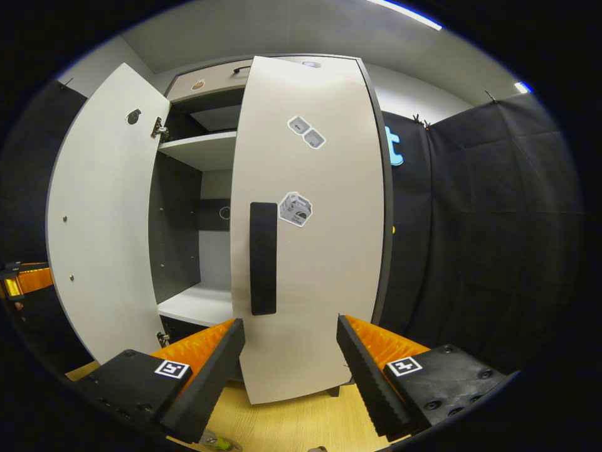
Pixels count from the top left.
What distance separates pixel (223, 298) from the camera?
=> It's 18.5 inches away.
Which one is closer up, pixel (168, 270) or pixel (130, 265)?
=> Pixel (130, 265).
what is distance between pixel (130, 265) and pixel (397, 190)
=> Just about 45.4 inches.
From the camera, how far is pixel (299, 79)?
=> 10.9 inches or so.
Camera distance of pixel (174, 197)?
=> Pixel (174, 197) sits about 17.4 inches away.
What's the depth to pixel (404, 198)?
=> The camera is 38.8 inches from pixel (404, 198).
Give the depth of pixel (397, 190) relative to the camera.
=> I'd say 38.8 inches.
